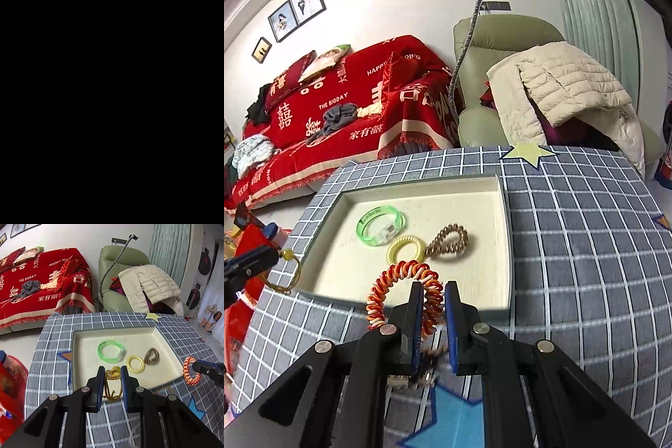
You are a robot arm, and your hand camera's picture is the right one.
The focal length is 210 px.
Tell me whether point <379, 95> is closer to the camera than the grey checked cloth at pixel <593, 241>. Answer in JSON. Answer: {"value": false}
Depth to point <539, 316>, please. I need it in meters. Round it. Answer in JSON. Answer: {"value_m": 0.20}
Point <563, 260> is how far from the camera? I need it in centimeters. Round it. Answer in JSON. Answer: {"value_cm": 24}
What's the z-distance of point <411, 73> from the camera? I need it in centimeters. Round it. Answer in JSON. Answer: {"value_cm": 100}
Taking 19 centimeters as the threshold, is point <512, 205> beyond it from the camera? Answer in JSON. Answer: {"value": true}
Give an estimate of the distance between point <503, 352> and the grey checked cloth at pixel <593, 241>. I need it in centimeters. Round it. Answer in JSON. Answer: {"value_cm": 26}
